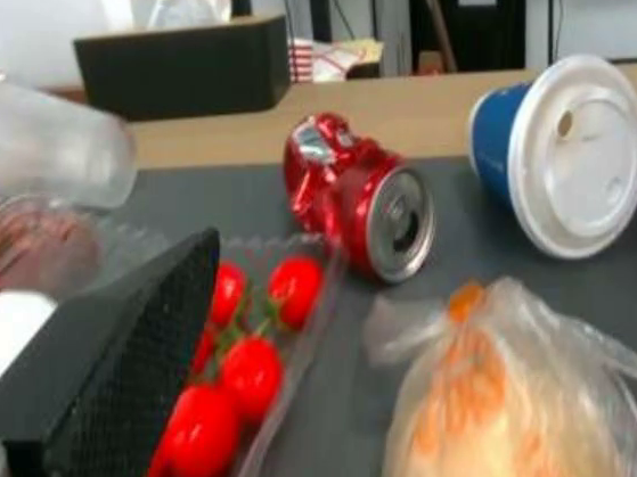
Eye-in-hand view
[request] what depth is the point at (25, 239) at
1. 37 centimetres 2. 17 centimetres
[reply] 1. 37 centimetres
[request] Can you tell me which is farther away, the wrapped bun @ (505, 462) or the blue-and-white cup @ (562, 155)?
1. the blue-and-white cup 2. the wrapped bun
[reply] 1. the blue-and-white cup
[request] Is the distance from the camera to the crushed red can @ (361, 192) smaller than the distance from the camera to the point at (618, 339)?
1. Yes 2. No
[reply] 2. No
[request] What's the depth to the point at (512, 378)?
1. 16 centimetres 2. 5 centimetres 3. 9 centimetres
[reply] 1. 16 centimetres
